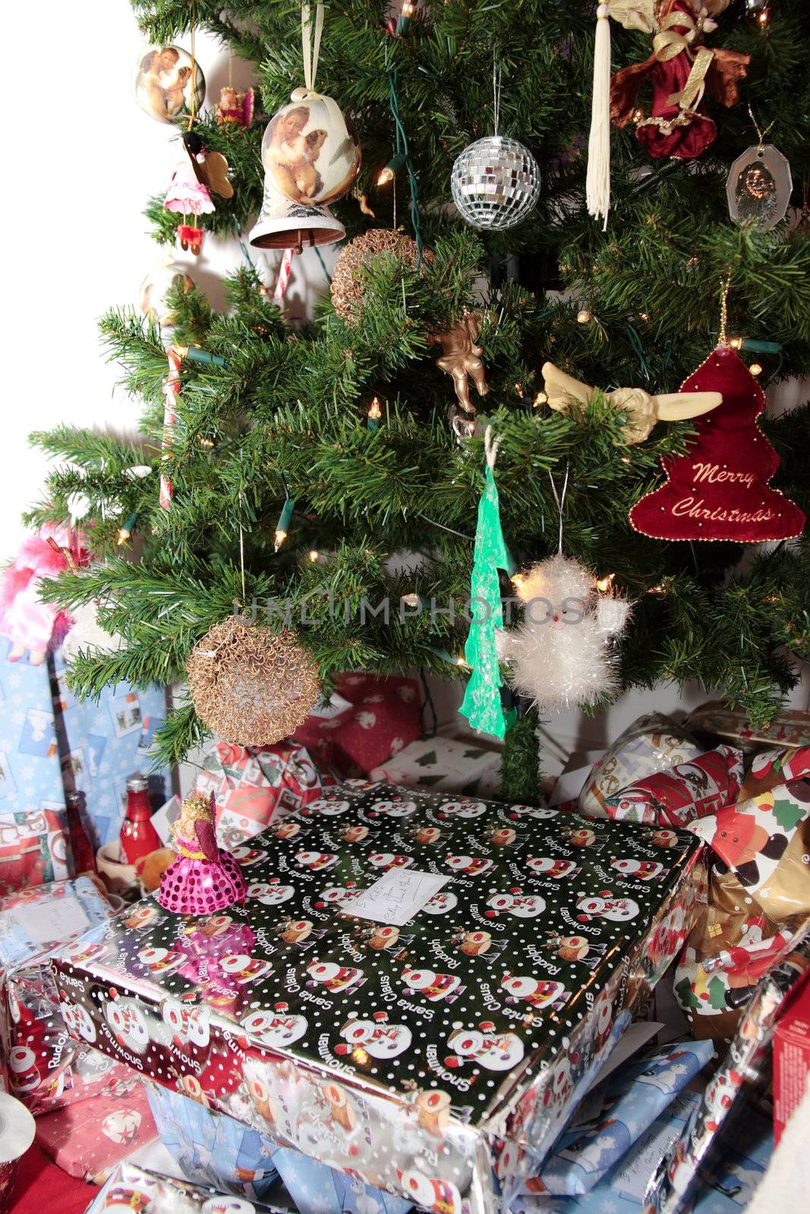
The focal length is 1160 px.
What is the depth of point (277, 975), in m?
0.628
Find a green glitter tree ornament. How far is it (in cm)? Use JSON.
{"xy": [486, 611], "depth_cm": 65.0}
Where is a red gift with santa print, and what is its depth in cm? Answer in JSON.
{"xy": [259, 786], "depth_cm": 86.0}
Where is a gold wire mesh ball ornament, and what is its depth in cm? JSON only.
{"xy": [251, 683], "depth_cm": 70.4}
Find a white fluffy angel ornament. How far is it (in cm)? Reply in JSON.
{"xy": [564, 636], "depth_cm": 67.7}
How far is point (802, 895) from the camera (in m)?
0.712
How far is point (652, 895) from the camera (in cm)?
67.5
